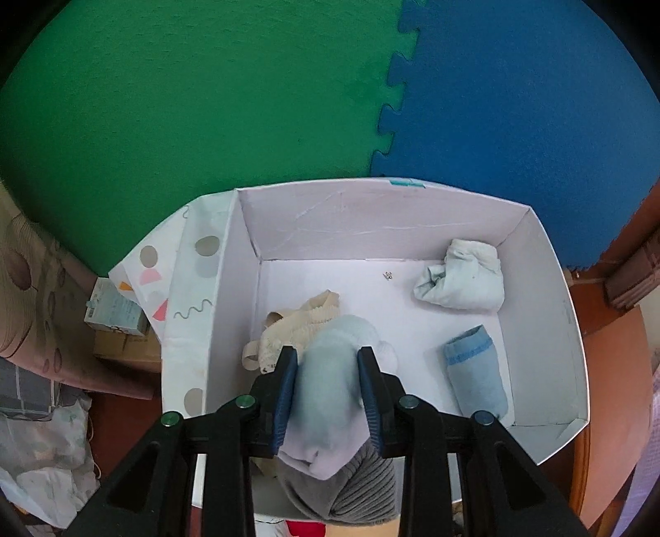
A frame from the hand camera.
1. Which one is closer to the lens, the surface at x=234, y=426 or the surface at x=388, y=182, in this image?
The surface at x=234, y=426
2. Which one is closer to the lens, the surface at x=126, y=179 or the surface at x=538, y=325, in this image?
The surface at x=538, y=325
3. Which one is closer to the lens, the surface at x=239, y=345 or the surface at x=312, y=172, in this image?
The surface at x=239, y=345
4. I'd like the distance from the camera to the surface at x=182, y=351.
0.217 m
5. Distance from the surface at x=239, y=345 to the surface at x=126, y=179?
0.319 m
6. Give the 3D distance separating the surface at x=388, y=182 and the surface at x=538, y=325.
0.200 m
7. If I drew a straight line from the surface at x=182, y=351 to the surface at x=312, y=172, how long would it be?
0.274 m
